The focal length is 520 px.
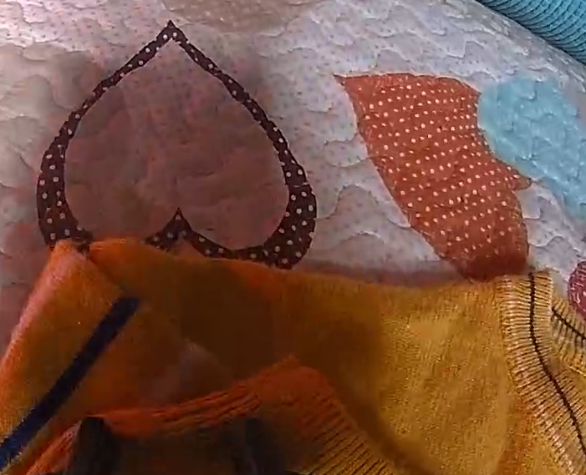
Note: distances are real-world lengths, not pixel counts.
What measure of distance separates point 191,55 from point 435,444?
0.19 metres

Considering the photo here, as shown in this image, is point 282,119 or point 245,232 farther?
point 282,119

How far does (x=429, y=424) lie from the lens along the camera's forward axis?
14.5cm

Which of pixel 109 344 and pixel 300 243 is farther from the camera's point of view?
pixel 300 243

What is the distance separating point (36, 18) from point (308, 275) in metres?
0.18

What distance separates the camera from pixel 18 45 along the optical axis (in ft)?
0.67

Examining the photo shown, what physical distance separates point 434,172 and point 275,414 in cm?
14.3

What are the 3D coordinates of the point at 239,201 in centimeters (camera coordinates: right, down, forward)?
(-1.9, -1.3, 18.8)

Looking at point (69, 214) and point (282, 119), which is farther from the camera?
point (282, 119)

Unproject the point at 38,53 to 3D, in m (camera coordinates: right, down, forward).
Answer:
(-0.110, -0.087, 0.203)

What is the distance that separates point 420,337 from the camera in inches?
6.24

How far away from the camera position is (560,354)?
17.0 cm

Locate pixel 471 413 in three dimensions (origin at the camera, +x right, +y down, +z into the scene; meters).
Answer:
(0.059, 0.053, 0.149)

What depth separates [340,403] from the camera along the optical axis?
0.426 feet

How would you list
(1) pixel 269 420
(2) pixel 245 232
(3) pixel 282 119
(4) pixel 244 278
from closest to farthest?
(1) pixel 269 420 < (4) pixel 244 278 < (2) pixel 245 232 < (3) pixel 282 119

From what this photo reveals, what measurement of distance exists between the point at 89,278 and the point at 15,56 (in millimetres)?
138

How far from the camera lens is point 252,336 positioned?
0.14m

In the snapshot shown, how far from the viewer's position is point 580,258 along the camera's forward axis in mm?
220

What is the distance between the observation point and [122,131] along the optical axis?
191 mm

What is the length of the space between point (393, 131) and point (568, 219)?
0.329 feet

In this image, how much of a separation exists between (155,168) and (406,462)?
0.439ft

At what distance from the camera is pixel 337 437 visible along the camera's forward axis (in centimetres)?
12.1

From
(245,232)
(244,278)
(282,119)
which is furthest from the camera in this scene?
(282,119)
